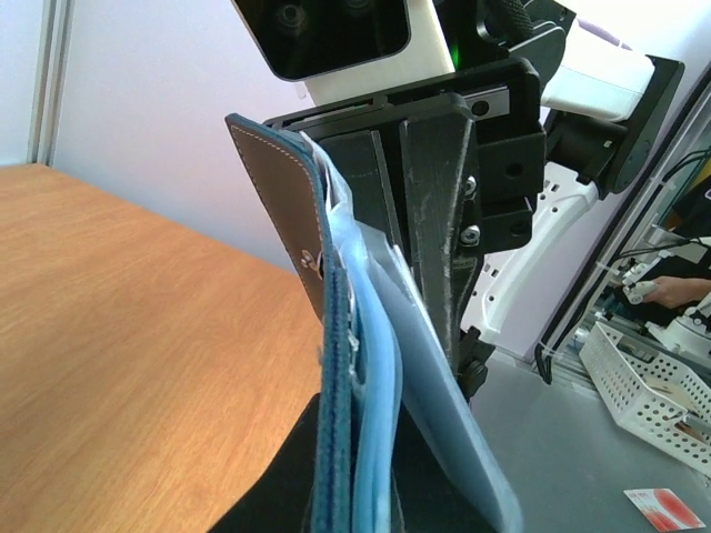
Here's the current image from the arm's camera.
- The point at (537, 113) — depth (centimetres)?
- roughly 14.7 cm
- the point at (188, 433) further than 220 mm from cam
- yes
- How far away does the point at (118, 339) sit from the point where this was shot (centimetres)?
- roughly 46.8 cm
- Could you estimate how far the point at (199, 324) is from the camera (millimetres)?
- roughly 546 mm
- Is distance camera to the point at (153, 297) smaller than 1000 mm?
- yes
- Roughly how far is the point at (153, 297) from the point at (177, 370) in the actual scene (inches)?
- roughly 5.5 in
